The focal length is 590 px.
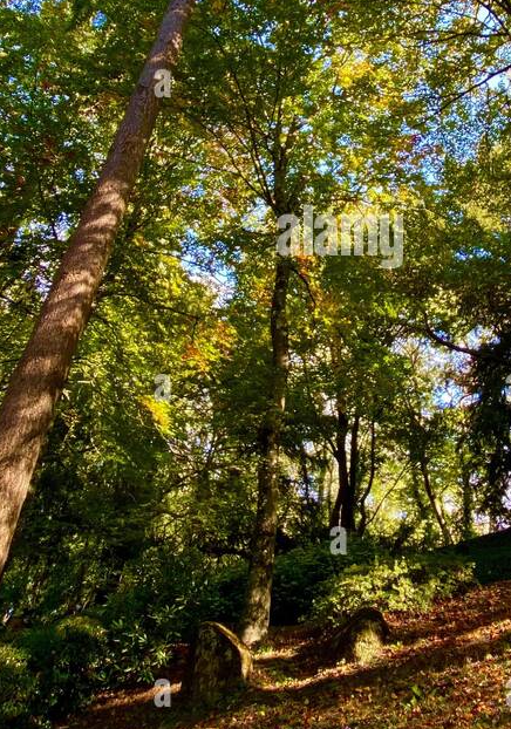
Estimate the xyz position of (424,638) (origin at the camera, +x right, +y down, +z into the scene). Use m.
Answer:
(2.52, 3.83, 8.76)

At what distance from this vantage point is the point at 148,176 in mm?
10746

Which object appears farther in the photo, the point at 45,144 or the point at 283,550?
the point at 283,550

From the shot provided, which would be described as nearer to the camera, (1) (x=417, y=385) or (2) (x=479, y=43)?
(2) (x=479, y=43)

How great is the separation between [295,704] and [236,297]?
6.55m

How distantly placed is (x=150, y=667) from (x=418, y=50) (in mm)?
10912

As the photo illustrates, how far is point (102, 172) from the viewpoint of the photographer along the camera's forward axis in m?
7.40

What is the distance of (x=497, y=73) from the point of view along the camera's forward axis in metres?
7.68

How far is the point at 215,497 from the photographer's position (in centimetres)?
1103

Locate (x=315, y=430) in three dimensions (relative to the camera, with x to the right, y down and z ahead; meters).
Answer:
(1.50, 1.38, 13.71)

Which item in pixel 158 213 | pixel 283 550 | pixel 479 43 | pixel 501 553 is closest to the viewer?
pixel 479 43

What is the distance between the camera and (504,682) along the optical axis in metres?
6.35

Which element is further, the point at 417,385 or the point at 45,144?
the point at 417,385

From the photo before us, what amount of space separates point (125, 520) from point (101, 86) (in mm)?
7415

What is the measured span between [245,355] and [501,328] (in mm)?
10052

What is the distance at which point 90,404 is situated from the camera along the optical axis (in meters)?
11.1

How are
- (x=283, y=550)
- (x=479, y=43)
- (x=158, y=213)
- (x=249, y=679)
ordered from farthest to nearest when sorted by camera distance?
(x=283, y=550) → (x=158, y=213) → (x=249, y=679) → (x=479, y=43)

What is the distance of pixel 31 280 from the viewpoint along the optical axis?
36.8ft

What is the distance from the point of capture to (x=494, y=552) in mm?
13772

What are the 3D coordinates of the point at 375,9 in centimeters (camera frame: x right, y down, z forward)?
(159, -469, 705)

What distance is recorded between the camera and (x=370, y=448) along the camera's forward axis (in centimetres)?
2025

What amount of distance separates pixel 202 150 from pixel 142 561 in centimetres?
782

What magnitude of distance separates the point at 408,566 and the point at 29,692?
243 inches
